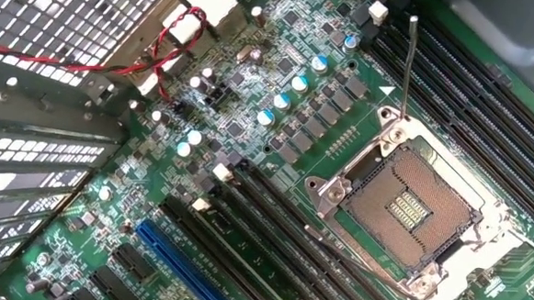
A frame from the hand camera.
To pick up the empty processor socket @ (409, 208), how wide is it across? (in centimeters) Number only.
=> 5.9
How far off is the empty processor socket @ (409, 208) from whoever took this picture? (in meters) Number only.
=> 0.202
